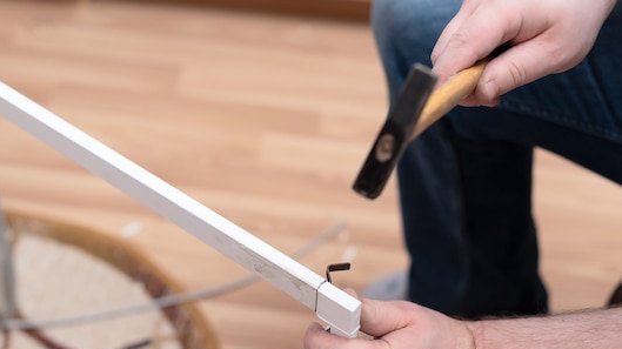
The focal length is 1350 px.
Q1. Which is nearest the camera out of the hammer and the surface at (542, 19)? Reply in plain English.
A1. The hammer.

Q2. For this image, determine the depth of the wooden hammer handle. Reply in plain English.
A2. The depth is 94.3 centimetres.

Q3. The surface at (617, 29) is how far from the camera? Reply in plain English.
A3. Approximately 113.6 centimetres.

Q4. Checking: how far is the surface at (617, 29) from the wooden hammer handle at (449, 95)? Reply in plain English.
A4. 26.8 centimetres or so.

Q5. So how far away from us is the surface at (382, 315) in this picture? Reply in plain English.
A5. 98.5 centimetres or so.

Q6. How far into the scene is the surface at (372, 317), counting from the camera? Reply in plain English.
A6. About 98.0 centimetres.

